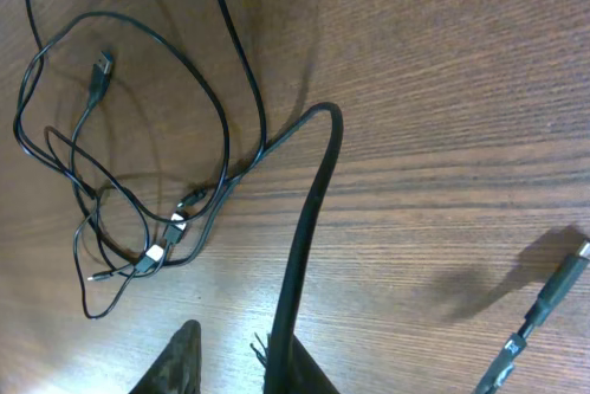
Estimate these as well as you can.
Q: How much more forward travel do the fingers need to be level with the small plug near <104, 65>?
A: 24.5 cm
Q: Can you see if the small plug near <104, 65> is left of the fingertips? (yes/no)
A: yes
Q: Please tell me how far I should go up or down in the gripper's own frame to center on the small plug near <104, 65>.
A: 4.2 cm up
